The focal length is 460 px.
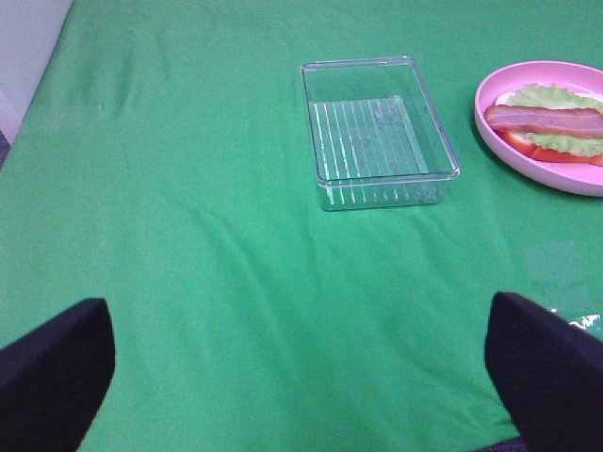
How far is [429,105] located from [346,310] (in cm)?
23.9

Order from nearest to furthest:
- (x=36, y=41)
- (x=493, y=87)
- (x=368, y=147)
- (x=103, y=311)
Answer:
(x=103, y=311)
(x=368, y=147)
(x=493, y=87)
(x=36, y=41)

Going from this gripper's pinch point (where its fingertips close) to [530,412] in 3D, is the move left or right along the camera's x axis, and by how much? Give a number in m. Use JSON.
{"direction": "right", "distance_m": 0.051}

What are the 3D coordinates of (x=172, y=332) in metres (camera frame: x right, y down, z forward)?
(-0.103, 0.104, 0.380)

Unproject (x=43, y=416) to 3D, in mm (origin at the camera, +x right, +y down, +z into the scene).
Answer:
(-49, 40, 90)

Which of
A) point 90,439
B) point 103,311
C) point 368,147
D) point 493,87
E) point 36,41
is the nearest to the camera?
point 103,311

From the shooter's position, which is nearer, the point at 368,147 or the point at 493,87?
the point at 368,147

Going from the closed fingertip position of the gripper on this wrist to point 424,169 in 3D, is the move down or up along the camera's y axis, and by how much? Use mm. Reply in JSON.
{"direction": "up", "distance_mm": 70}

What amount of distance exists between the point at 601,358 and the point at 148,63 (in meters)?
0.636

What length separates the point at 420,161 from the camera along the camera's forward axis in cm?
50.5

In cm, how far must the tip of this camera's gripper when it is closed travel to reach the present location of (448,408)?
27.4

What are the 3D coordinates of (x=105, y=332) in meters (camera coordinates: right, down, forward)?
(-0.048, 0.032, 0.116)

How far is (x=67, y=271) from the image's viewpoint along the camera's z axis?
41.8 cm

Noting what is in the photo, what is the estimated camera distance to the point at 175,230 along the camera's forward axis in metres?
0.447

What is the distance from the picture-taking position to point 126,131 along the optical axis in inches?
21.19

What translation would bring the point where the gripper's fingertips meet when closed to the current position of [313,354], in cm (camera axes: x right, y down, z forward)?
(1.1, 8.6, 24.7)

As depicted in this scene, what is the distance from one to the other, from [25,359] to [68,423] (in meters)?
0.022

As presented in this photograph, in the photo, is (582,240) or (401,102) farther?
(401,102)

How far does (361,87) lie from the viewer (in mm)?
565

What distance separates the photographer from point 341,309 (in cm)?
39.3

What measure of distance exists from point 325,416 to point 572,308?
228mm

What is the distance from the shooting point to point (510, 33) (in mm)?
674

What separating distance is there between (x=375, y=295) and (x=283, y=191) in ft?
0.476

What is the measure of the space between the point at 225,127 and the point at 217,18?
0.251 meters

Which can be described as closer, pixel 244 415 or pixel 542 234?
pixel 244 415

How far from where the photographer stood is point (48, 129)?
0.540 m

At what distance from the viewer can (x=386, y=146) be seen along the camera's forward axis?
20.52 inches
